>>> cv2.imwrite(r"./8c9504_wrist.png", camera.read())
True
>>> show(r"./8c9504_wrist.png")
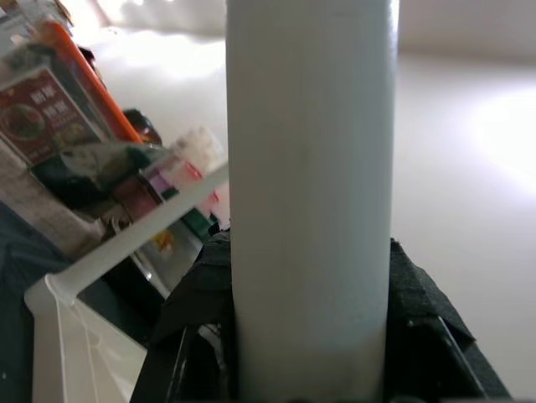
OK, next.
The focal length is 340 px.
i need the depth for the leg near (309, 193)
56 millimeters

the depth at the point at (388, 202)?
62 millimeters

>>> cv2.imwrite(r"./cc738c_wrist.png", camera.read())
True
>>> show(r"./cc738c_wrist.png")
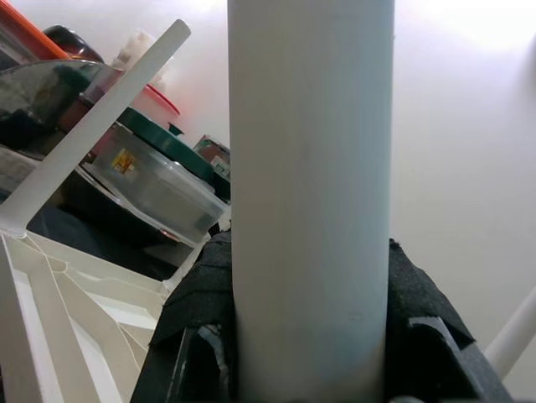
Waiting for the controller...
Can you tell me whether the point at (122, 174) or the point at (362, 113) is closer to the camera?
the point at (362, 113)

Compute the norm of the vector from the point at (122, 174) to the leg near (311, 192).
884 millimeters

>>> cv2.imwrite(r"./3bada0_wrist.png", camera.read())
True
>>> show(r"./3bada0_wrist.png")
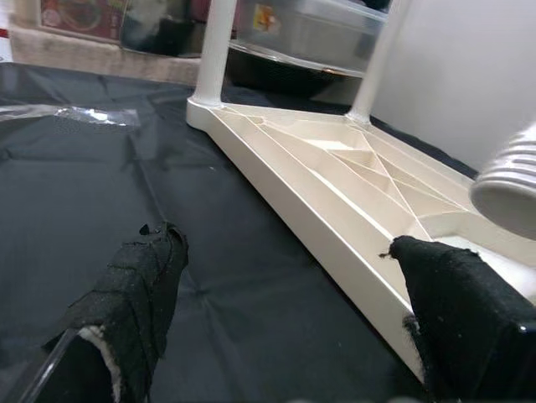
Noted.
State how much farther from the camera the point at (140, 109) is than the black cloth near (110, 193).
200 millimeters

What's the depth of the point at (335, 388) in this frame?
191 millimeters

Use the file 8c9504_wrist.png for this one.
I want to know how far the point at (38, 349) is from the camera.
410 millimeters

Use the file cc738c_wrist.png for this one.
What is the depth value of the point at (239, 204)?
61 millimeters

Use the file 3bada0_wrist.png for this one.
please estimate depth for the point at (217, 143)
459 millimeters

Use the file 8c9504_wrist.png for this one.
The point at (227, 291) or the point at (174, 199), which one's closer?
the point at (227, 291)

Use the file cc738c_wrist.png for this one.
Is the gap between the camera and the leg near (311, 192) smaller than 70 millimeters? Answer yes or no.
yes

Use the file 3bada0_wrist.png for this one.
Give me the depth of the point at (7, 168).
291 millimeters

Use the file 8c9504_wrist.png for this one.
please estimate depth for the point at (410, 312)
59 millimeters

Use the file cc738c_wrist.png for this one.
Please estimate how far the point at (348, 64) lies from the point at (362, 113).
8 millimeters

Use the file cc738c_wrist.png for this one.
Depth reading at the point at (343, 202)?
55 millimeters

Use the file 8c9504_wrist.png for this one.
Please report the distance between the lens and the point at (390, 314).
63 millimeters

